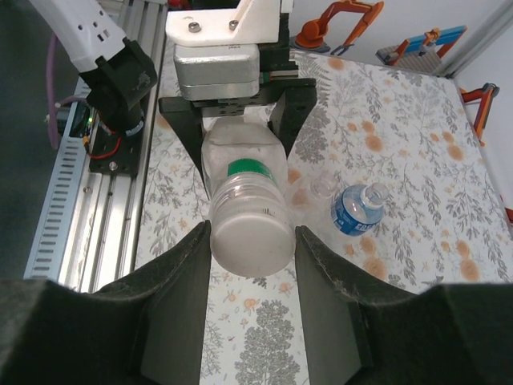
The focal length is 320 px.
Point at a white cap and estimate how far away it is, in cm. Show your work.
Position in the image: (252, 238)
Endpoints: (252, 196), (252, 277)
Apparent size = 277 − 196 = 81 px
Physical size ≈ 3.8 cm
Distance from the camera = focal length × physical size / apparent size = 320 × 3.8 / 81 = 15.0 cm
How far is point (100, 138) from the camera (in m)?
0.50
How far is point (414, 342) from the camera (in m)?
0.04
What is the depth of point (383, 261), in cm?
53.5
